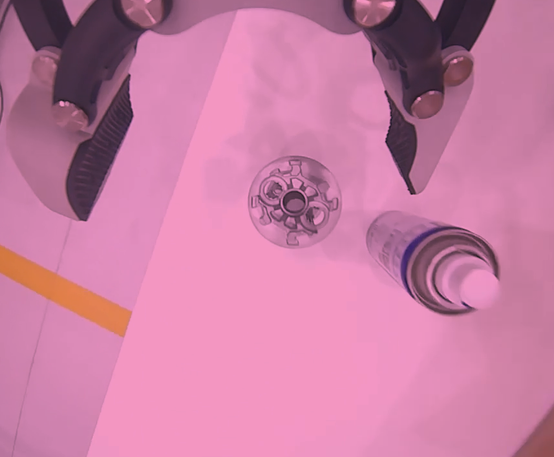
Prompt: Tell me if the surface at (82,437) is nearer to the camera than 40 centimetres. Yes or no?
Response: No

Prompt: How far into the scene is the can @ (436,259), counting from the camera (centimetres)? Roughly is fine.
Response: 15 centimetres

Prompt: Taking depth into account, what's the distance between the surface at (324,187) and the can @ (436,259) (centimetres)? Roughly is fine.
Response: 7 centimetres

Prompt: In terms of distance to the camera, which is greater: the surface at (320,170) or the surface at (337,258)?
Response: The surface at (337,258)

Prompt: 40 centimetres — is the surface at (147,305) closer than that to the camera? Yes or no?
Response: Yes

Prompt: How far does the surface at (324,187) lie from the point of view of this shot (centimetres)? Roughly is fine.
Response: 19 centimetres

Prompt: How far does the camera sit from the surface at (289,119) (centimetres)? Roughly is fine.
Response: 24 centimetres

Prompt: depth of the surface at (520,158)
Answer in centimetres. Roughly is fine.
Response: 24 centimetres

